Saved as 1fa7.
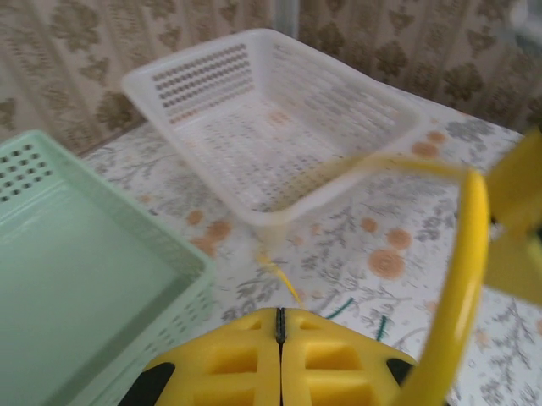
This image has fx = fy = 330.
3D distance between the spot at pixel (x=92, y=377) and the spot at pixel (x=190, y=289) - 138 mm
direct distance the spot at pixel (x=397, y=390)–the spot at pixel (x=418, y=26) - 664 mm
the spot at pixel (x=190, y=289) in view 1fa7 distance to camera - 273 mm
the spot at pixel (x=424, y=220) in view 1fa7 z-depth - 413 mm
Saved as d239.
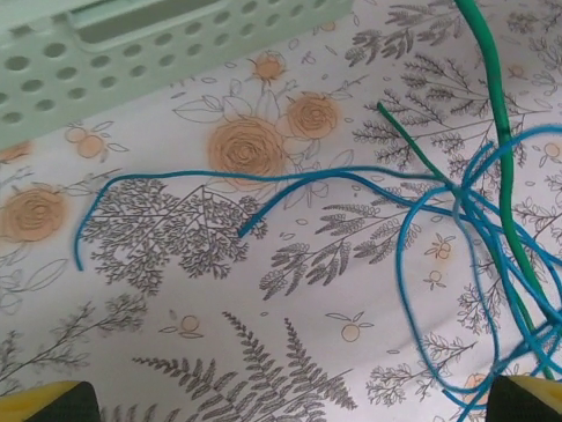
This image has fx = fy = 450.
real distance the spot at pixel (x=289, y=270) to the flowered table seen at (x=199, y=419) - 76 mm
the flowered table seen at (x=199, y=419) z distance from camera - 185 mm
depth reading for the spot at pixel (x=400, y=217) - 230 mm
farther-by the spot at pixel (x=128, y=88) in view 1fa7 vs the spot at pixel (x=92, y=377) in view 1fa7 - 138 mm
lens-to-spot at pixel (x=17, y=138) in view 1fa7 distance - 408 mm
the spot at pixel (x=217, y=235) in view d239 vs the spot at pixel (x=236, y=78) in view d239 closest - the spot at pixel (x=217, y=235) in view d239
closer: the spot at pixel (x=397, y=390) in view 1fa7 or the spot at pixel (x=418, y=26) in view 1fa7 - the spot at pixel (x=397, y=390) in view 1fa7
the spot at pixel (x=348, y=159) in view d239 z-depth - 239 mm
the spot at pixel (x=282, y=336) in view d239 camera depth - 202 mm
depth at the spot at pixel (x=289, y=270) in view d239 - 214 mm
